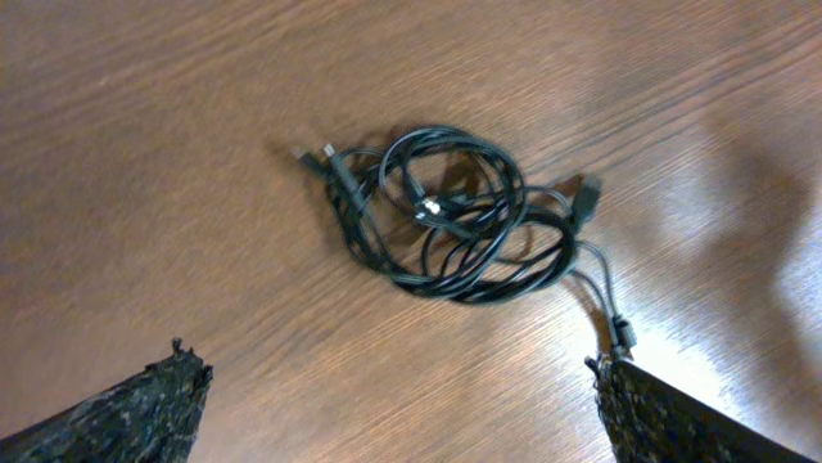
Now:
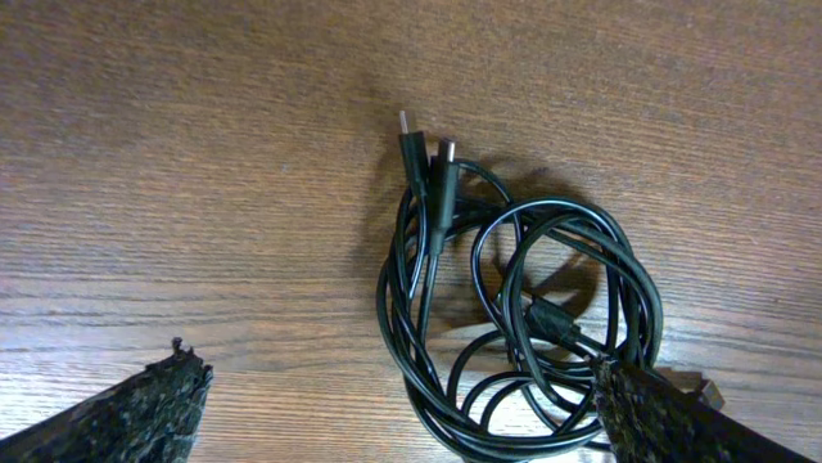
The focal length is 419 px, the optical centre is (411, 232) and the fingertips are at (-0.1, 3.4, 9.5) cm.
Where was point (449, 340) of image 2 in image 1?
[414, 252]
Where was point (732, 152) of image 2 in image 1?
[491, 45]
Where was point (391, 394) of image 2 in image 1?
[404, 306]
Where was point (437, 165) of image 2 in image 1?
[328, 164]
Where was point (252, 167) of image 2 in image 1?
[241, 233]
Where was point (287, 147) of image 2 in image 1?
[252, 210]
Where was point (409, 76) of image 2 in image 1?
[288, 131]
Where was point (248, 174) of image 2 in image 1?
[241, 238]
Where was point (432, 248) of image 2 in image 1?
[359, 208]
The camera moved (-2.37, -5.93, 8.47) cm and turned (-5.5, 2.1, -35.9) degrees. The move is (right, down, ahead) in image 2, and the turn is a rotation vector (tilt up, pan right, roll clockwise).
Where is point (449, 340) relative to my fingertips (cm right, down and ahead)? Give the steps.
Same point in image 1: (414, 252)
Lens distortion: small
With the camera's turn undone = (414, 252) rotated by (5.5, -2.1, 35.9) degrees = (400, 208)
Shift in y = 208 - 340 = -132 px
Pixels from centre = 208 - 232 = -24 px
Depth = (focal length * move down - pixels from centre * move ahead) / shift = (419 * (-5.93) - (-24) * 8.47) / (-132) = (-2484.67 - (-203.28)) / (-132) = -2281.39 / (-132) = 17.3 cm
Right of the camera = (x - centre x) * depth / focal length = (449 - 411) * 17.3 / 419 = 1.6 cm
Down from the camera = (y - centre y) * depth / focal length = (340 - 232) * 17.3 / 419 = 4.5 cm
Offset = (right, down, depth) - fingertips = (1.6, 4.5, 17.3) - (-0.1, 3.4, 9.5) = (1.7, 1.1, 7.8) cm
Would closing now pinch that exact spot? no
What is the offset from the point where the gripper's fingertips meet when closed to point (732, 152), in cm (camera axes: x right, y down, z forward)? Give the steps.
Same point in image 1: (491, 45)
Lens distortion: small
With the camera's turn undone = (491, 45) rotated by (5.5, -2.1, 35.9) degrees = (588, 82)
Shift in x = 588 - 732 = -144 px
Pixels from centre = 588 - 411 = 177 px
Depth = (focal length * move right - pixels from centre * move ahead) / shift = (419 * (-2.37) - 177 * 8.47) / (-144) = (-993.03 - 1499.19) / (-144) = -2492.22 / (-144) = 17.3 cm
Right of the camera ~ 13.5 cm
Down from the camera ~ -3.3 cm
Offset = (right, down, depth) - fingertips = (13.5, -3.3, 17.3) - (-0.1, 3.4, 9.5) = (13.6, -6.7, 7.8) cm
Would closing now pinch that exact spot? no
